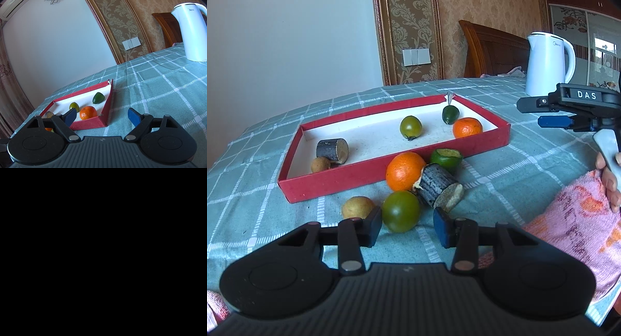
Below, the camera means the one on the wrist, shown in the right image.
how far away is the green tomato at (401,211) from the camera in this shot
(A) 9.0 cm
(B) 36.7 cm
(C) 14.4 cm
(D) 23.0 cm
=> C
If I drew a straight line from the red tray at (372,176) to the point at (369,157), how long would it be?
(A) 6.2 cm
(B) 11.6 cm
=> A
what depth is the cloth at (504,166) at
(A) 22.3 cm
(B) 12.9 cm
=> A
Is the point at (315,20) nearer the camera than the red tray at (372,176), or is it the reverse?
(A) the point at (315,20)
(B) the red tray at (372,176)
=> B
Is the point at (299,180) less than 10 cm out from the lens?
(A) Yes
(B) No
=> B
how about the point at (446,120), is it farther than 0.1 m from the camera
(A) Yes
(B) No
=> A
